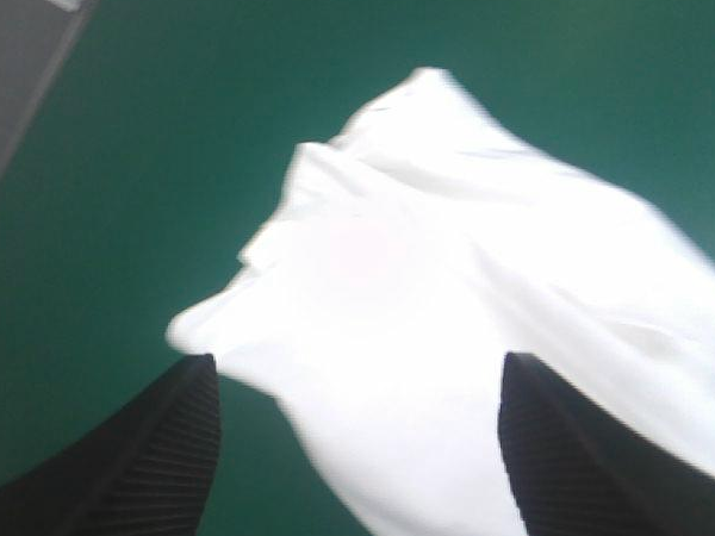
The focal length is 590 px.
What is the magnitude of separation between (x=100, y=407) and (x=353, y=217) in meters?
0.228

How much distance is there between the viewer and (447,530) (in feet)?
0.884

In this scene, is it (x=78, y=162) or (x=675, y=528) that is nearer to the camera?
(x=675, y=528)

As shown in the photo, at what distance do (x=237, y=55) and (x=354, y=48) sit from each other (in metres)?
0.098

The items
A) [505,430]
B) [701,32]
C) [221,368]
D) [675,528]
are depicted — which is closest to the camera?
[675,528]

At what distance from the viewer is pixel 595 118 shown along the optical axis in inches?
10.55

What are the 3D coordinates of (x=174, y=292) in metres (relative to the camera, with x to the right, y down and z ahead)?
(-0.121, 0.016, 0.391)

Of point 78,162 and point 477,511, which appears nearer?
point 477,511

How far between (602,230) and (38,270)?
1.388 feet

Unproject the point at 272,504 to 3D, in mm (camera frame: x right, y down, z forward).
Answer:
(-46, 128, 326)

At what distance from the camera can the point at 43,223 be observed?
1.594ft

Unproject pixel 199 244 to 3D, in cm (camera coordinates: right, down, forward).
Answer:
(-10.4, -1.5, 38.6)

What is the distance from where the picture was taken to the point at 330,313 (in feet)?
1.066

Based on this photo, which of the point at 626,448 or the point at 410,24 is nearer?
the point at 626,448

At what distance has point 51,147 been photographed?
0.504 meters

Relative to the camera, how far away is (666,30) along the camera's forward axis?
258mm

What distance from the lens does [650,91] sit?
10.18 inches

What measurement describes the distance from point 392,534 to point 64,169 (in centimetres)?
38.7

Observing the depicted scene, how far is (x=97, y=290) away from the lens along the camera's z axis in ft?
1.417

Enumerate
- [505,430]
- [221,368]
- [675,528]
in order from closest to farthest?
1. [675,528]
2. [505,430]
3. [221,368]

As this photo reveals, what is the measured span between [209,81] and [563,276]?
281 millimetres

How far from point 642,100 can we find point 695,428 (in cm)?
13.7

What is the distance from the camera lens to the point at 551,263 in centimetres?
26.4
